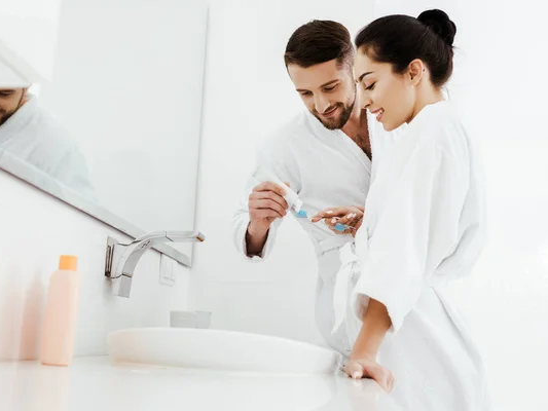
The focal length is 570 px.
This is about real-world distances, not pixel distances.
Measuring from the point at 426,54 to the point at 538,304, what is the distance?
925 millimetres

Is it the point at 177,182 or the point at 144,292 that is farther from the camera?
the point at 177,182

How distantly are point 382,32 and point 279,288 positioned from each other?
88 centimetres

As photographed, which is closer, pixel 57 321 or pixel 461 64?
pixel 57 321

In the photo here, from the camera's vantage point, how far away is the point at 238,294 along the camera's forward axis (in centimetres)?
193

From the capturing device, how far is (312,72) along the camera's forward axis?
192cm

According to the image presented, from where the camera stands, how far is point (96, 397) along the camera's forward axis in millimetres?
524

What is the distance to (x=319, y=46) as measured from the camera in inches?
78.3

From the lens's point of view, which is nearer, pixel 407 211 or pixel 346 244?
pixel 407 211

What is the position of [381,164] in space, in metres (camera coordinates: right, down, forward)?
(0.26, -0.10, 1.37)

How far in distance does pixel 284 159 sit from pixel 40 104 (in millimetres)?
1055

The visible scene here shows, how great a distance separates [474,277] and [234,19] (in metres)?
1.27

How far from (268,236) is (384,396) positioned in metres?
1.20

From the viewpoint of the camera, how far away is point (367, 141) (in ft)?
5.95

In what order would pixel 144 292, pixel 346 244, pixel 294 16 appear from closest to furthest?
pixel 144 292, pixel 346 244, pixel 294 16

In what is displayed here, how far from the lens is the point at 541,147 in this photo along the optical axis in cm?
198

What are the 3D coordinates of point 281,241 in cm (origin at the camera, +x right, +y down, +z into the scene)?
(2, 12, 193)

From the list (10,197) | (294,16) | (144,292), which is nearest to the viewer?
(10,197)

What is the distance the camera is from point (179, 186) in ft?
6.10

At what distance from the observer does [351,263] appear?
1.40 m

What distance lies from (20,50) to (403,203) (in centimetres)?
77

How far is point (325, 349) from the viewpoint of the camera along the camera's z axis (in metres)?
1.00

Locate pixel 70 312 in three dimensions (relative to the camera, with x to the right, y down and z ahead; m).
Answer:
(-0.31, 0.16, 0.85)
